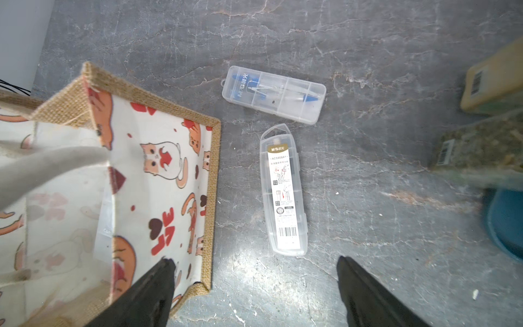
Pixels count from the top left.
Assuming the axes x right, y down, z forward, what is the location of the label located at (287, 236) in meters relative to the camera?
0.035, 0.077, 0.206
